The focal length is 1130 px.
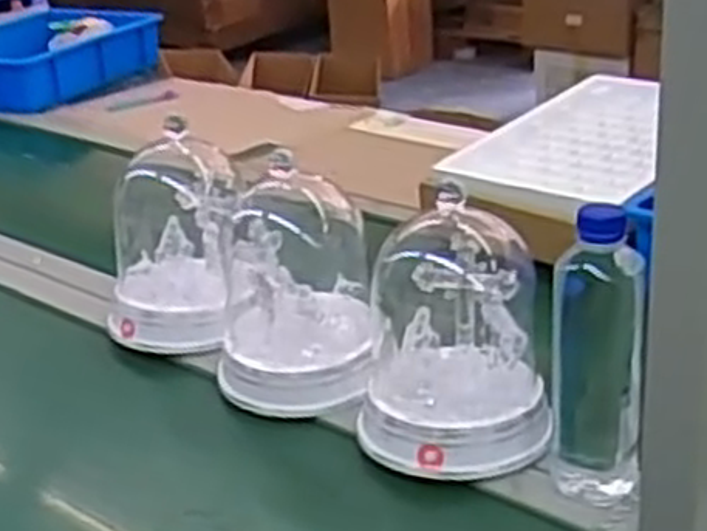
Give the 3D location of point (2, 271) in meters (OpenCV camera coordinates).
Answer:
(-0.407, 0.007, 1.332)

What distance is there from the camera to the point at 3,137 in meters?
2.153

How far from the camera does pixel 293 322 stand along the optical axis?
96.3cm

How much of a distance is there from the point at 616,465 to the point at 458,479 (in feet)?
0.391

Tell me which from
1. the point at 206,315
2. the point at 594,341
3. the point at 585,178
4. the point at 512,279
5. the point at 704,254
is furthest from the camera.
the point at 585,178

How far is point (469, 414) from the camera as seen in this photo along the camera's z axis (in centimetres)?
87.1

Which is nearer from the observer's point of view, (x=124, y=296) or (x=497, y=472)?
(x=497, y=472)

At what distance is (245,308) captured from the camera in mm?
1019

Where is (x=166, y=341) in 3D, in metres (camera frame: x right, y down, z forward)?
(-0.175, 0.071, 1.066)

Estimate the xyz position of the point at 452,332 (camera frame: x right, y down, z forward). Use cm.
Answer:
(8.0, 5.4, 91.5)

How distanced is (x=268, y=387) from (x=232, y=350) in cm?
7.0

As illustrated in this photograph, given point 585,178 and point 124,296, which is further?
point 585,178

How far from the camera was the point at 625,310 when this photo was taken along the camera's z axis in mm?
752

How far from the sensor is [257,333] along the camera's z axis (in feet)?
3.302

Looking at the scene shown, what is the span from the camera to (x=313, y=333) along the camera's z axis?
37.77 inches

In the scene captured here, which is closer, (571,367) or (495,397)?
(571,367)

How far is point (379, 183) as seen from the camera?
1.565 metres

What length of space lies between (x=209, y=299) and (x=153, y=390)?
114 millimetres

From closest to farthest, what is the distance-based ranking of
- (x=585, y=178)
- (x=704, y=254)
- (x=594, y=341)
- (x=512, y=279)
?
(x=704, y=254), (x=594, y=341), (x=512, y=279), (x=585, y=178)

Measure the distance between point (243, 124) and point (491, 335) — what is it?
1.006 m

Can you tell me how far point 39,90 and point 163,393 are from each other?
3.245ft

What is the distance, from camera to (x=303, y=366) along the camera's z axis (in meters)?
0.951

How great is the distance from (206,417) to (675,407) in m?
0.525
